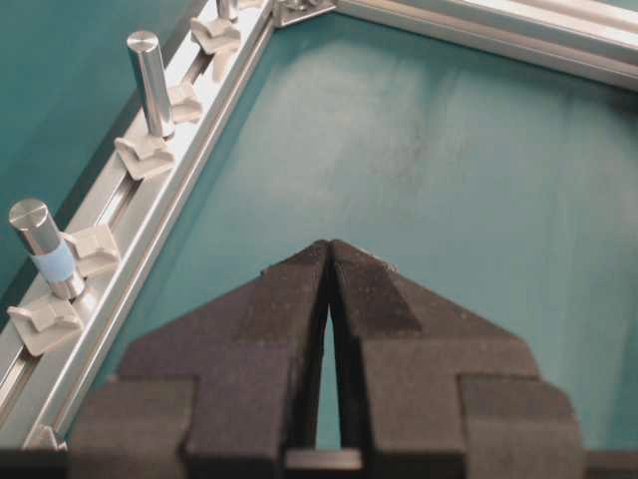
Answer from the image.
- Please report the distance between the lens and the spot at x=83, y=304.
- around 24.2 centimetres
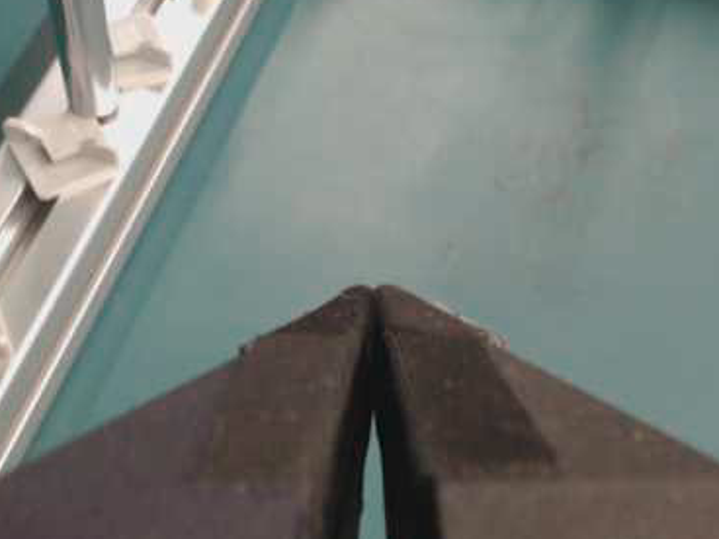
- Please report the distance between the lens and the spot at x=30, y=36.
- around 33.4 centimetres
